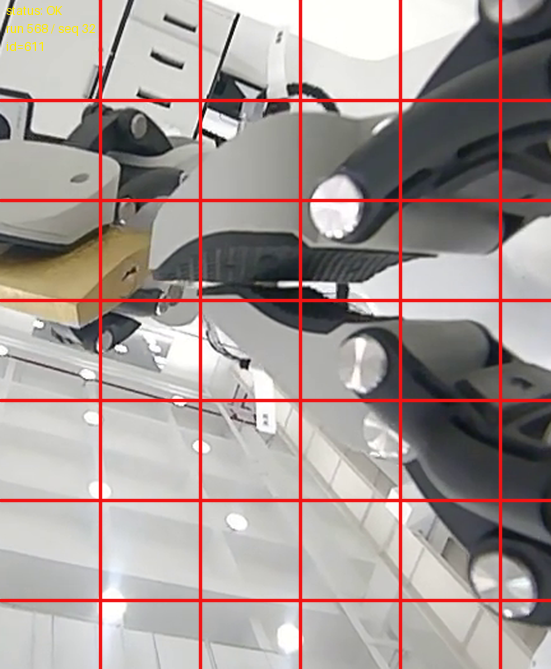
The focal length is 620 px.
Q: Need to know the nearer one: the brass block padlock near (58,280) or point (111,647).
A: The brass block padlock near (58,280)
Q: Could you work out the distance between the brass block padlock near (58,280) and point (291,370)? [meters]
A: Approx. 0.10 m
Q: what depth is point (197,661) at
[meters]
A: Approx. 4.59 m
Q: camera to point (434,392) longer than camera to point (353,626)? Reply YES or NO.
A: NO
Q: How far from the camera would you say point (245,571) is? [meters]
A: Approx. 5.80 m
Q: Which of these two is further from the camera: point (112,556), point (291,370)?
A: Point (112,556)
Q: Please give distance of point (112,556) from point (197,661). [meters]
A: Approx. 1.13 m
